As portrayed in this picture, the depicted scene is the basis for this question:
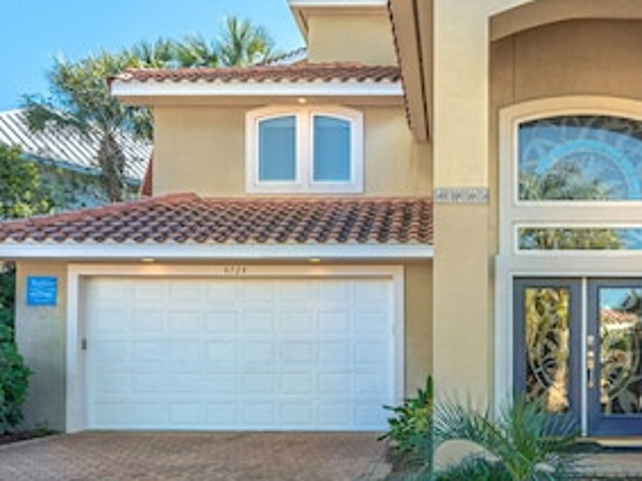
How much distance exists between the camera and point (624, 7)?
25.9ft

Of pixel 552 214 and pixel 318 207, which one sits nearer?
pixel 552 214

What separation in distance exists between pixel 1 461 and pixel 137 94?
6.96 m

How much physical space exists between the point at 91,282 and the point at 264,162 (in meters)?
3.89

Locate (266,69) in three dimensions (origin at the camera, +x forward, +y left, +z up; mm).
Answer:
(14820, 1017, 3446)

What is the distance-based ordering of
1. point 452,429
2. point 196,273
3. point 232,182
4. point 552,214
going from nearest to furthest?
point 452,429 → point 552,214 → point 196,273 → point 232,182

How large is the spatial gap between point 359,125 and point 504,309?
5.50 m

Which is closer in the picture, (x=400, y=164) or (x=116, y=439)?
(x=116, y=439)

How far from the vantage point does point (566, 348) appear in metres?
9.84

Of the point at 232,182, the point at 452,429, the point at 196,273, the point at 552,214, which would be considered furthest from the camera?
the point at 232,182

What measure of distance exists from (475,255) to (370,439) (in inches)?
190

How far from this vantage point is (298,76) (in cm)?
1406

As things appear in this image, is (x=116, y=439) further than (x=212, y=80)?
No

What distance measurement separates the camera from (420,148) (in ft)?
45.1

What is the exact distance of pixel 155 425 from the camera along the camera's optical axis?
12.3 meters

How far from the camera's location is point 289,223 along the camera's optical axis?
1242 cm

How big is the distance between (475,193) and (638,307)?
3.86 metres

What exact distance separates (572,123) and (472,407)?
4889 mm

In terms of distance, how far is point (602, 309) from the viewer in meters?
9.76

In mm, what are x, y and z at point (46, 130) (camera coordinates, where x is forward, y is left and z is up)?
(23675, 8075, 3397)

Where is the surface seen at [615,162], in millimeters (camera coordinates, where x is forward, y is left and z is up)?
(9917, -4245, 1124)

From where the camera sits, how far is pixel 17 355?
12.0 metres

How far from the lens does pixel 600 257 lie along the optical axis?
972 cm
